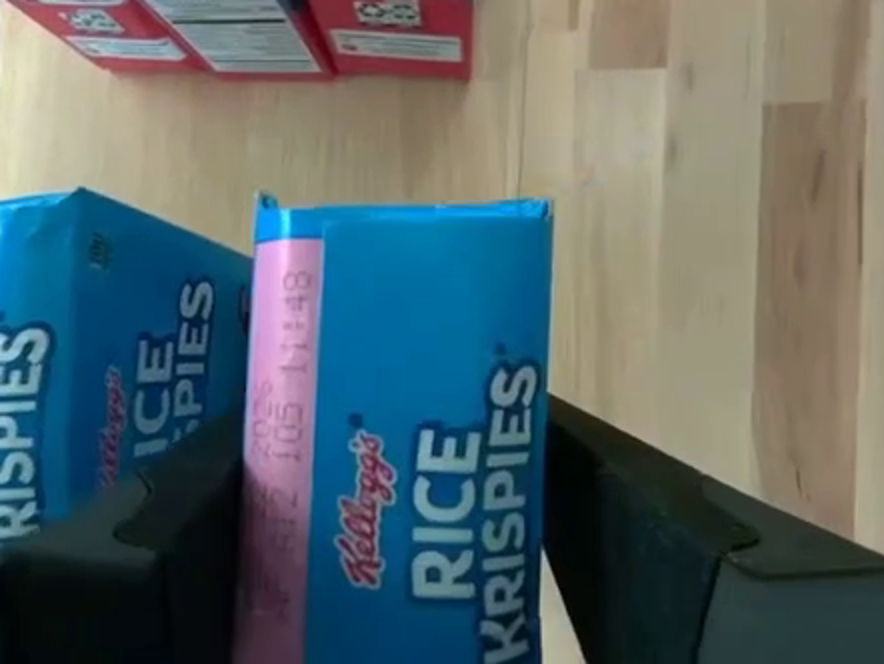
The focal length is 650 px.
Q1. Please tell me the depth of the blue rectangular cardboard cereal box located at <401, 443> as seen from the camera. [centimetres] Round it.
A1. 7 cm

